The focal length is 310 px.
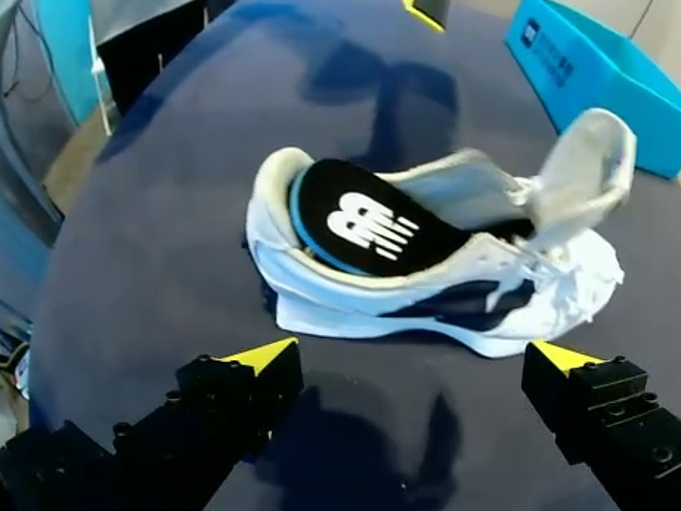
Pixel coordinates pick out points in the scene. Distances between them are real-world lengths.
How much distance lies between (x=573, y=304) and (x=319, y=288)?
0.549 feet

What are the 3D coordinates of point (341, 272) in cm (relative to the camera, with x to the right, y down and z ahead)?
(0.1, 0.8, 15.4)

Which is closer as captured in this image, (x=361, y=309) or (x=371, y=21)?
(x=361, y=309)

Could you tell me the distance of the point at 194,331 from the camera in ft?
0.726

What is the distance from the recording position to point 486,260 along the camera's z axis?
0.132 m

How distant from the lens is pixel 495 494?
0.158 meters

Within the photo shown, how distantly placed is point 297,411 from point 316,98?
33.4 centimetres

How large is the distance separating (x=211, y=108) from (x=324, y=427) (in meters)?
0.367

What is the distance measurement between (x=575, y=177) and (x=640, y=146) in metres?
0.368

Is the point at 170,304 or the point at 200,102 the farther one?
the point at 200,102

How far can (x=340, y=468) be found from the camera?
17.7cm

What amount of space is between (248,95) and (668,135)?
61.4cm

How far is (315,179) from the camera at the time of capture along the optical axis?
0.481 ft

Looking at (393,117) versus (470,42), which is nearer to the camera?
(393,117)

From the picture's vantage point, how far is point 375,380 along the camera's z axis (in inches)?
8.11

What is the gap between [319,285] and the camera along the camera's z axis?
0.159m

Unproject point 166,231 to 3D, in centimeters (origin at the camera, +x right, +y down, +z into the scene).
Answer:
(-16.7, -1.9, 26.2)

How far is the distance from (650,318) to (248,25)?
79.6 centimetres

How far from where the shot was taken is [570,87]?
29.4 centimetres

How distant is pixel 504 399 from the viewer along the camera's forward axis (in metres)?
0.193

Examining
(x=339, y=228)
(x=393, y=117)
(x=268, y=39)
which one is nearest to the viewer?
(x=339, y=228)

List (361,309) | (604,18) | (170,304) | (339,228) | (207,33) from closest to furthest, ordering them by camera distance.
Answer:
(339,228), (361,309), (170,304), (207,33), (604,18)

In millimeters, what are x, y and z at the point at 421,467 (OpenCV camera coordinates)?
(46, 149, 175)
